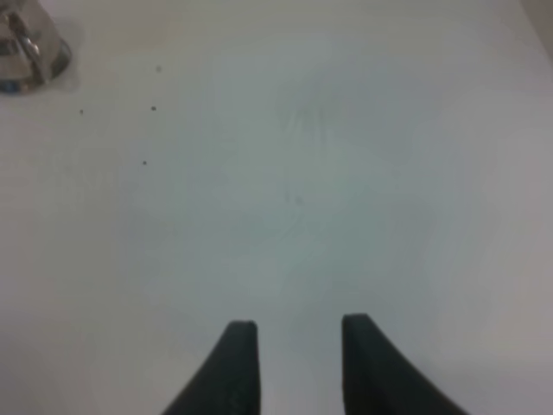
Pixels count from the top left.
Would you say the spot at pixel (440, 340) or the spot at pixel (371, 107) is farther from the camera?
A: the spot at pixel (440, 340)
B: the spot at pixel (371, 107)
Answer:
B: the spot at pixel (371, 107)
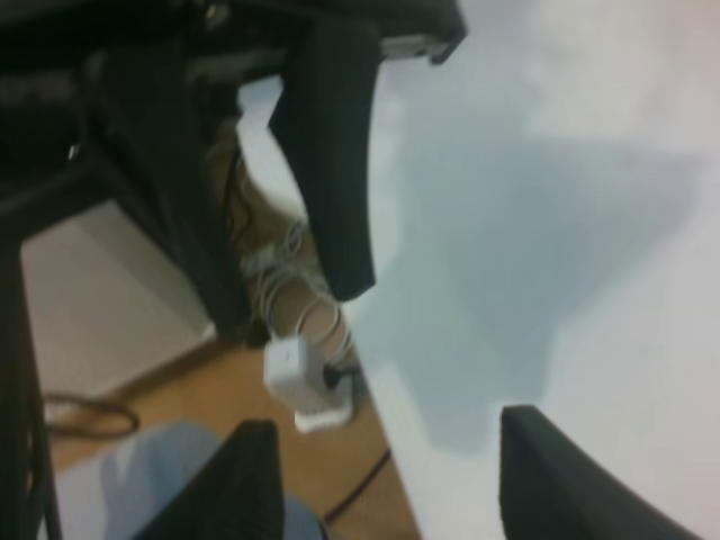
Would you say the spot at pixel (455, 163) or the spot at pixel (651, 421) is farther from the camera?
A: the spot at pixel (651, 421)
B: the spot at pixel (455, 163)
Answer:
B: the spot at pixel (455, 163)
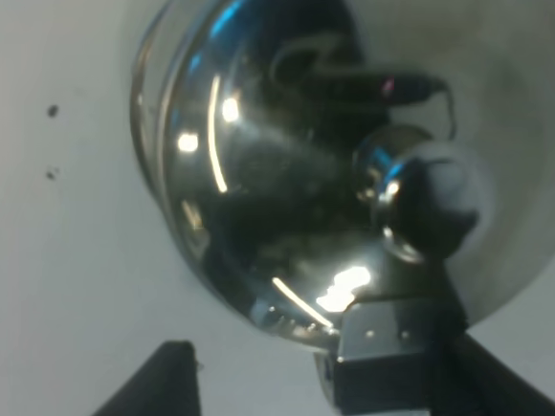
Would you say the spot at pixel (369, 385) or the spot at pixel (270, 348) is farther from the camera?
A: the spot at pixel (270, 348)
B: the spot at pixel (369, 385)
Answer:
A: the spot at pixel (270, 348)
